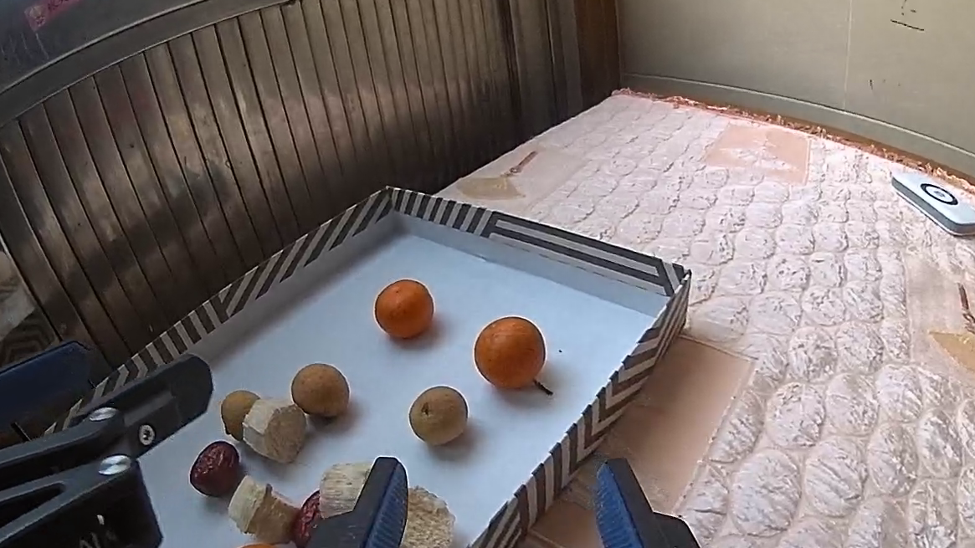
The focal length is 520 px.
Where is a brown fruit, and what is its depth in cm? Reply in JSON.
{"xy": [439, 414], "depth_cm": 21.0}
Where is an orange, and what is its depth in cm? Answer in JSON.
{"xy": [510, 346], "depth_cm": 22.4}
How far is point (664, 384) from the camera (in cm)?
23.3
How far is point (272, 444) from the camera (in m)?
0.211
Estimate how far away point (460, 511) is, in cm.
19.6
